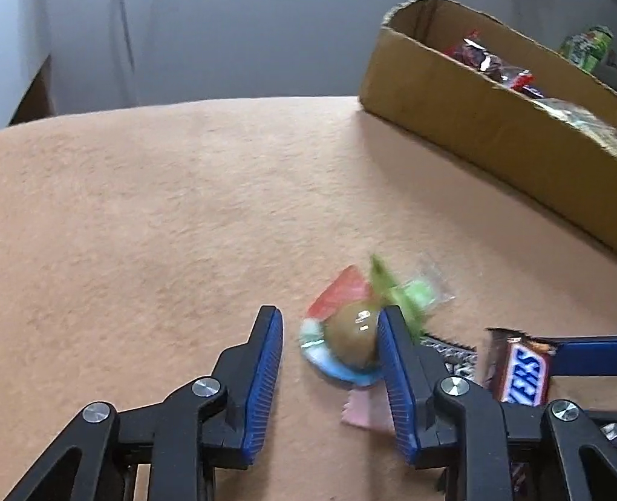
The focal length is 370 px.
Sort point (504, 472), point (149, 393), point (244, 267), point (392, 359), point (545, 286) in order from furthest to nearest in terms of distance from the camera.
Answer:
point (545, 286) → point (244, 267) → point (149, 393) → point (392, 359) → point (504, 472)

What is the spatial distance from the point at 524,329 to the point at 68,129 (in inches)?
10.76

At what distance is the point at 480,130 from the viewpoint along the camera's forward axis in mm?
197

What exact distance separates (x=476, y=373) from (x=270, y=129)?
16.8 cm

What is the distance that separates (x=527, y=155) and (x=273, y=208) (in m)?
0.15

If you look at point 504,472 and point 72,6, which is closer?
point 504,472

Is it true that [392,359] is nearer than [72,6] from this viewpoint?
Yes

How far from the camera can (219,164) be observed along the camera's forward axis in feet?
0.60

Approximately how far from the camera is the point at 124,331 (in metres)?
0.13

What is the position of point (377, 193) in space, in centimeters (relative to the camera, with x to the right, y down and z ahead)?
(3.6, -3.0, 19.2)

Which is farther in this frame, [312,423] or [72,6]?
[72,6]

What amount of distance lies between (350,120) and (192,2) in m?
0.44

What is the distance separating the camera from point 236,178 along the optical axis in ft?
0.59

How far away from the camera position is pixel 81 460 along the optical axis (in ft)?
0.19

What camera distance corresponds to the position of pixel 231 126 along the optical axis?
0.20m

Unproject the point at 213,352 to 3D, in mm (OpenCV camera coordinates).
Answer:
(-35, 38, 132)

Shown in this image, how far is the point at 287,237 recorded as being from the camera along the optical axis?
166mm

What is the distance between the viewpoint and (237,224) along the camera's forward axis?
16.5 centimetres

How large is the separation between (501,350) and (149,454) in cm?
13.4

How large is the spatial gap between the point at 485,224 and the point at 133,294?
182 millimetres

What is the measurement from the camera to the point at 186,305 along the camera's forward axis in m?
0.14

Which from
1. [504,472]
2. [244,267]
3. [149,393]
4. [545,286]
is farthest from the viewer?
[545,286]

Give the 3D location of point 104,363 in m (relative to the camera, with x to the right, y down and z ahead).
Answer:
(-0.077, 0.044, 0.120)
